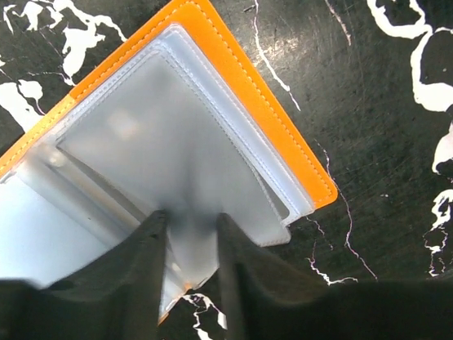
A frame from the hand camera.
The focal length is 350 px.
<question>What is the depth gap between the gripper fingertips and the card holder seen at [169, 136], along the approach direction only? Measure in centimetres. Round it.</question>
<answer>1 cm</answer>
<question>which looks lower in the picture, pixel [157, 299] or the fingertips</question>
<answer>pixel [157, 299]</answer>
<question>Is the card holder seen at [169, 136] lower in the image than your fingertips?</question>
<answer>no</answer>
